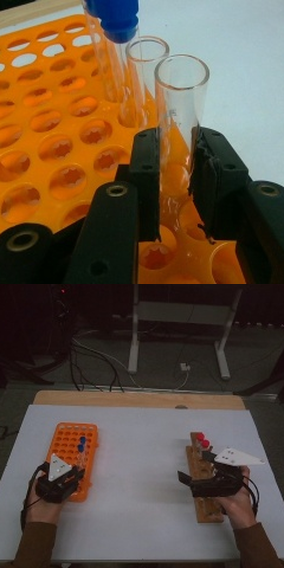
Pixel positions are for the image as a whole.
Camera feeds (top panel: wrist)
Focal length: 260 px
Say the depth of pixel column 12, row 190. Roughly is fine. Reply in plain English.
The depth is 125 millimetres.
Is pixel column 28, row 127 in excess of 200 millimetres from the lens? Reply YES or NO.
NO
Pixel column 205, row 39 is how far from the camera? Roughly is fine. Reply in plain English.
270 millimetres.
